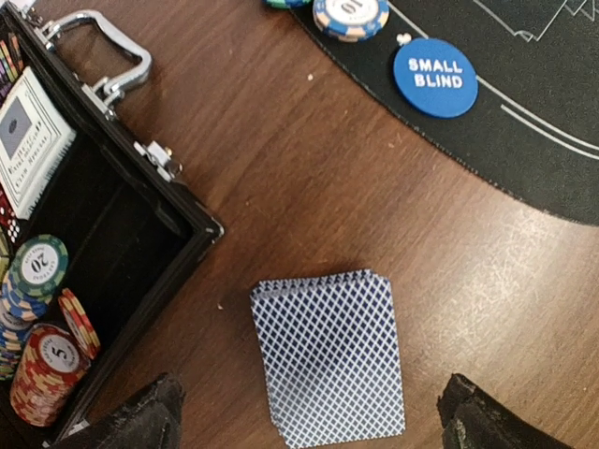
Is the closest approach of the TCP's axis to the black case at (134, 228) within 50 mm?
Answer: No.
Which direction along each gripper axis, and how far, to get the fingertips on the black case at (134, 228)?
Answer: Left: 95 mm; up: 27 mm; forward: 75 mm.
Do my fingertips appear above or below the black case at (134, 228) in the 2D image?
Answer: Below.
